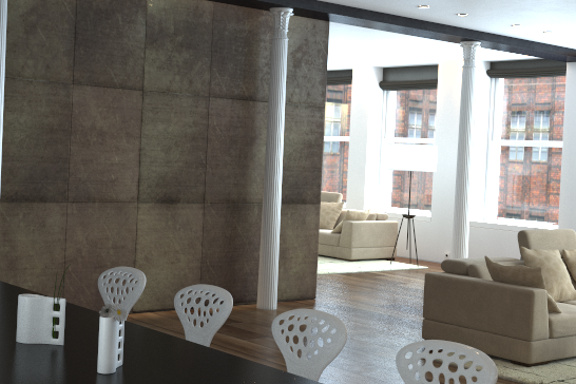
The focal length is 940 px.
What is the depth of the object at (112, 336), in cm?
314.6
